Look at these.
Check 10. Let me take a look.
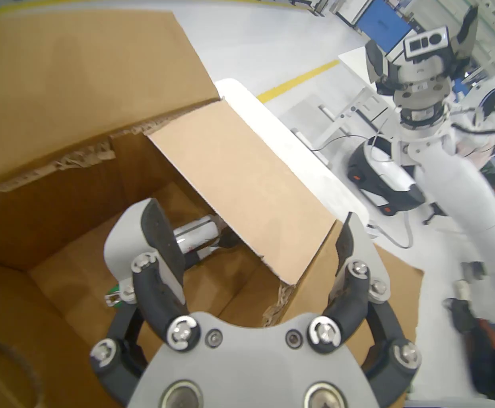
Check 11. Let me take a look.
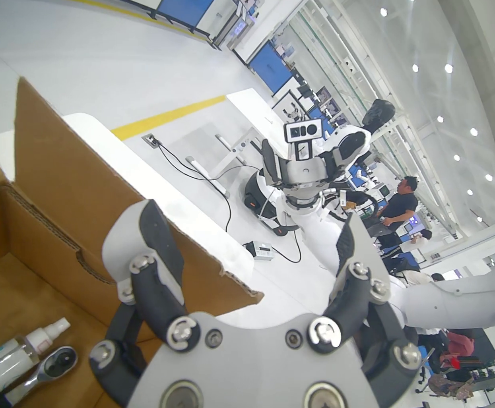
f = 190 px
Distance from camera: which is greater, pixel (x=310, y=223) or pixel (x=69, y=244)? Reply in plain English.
Pixel (x=310, y=223) is further away.
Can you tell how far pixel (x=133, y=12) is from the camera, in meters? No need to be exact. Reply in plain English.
Maybe 2.54 m.
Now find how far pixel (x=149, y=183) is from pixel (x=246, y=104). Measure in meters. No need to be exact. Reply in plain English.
I get 1.21 m.
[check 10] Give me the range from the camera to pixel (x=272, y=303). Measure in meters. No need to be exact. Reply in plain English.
It's 0.19 m away.
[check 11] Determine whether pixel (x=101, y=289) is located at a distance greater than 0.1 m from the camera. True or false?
True.
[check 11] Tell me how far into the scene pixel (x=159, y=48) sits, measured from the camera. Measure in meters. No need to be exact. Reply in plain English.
It's roughly 2.50 m from the lens.
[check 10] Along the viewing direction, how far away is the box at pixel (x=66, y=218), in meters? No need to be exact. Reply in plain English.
It's about 0.21 m away.
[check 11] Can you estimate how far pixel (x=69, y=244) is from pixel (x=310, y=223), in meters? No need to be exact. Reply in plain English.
Estimated: 0.38 m.
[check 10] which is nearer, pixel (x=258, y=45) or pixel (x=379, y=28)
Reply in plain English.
It looks like pixel (x=258, y=45) is nearer.
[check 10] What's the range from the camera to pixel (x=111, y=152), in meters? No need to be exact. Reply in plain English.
Looks like 0.18 m.
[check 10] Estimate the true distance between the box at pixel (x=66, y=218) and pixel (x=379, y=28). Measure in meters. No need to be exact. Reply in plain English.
Somewhere around 7.99 m.
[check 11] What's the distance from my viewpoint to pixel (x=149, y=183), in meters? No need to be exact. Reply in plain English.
Looks like 0.47 m.
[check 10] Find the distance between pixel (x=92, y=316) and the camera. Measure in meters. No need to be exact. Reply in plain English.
About 0.23 m from the camera.
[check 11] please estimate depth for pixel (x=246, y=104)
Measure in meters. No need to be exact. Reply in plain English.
Roughly 1.43 m from the viewpoint.
